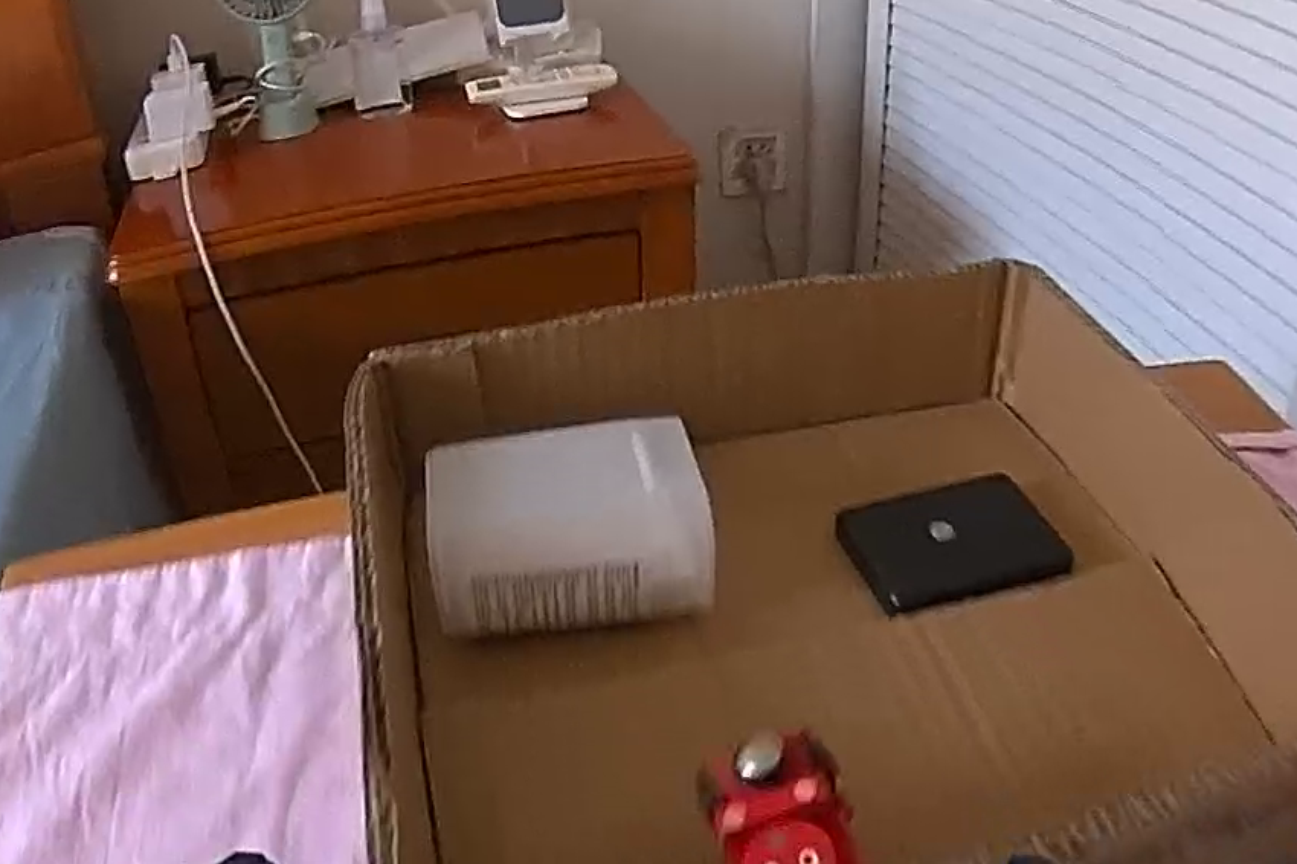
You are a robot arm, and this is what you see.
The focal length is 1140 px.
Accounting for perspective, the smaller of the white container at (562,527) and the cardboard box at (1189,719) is the white container.
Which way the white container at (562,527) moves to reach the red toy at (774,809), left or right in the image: right.
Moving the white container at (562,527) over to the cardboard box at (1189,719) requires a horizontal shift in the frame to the right.
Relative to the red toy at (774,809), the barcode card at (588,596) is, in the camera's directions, 43 mm left, 46 mm up and 92 mm forward.
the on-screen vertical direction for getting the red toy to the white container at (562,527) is up
